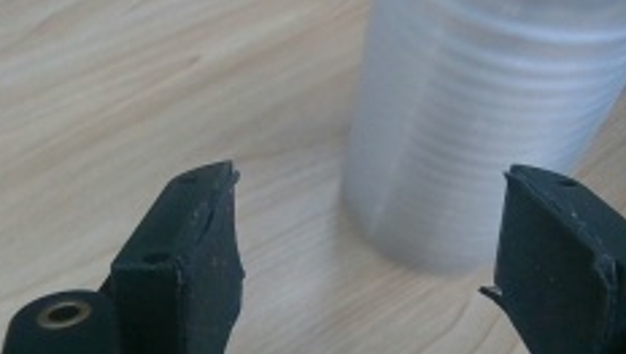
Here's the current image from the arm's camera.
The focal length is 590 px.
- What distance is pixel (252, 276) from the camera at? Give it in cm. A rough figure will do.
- 19 cm
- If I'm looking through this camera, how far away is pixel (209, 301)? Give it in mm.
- 82 mm
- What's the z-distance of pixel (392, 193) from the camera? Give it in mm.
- 171 mm
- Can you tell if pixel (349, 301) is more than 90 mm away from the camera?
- Yes
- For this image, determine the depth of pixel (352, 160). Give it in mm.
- 191 mm
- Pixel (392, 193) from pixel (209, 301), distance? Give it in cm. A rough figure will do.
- 10 cm
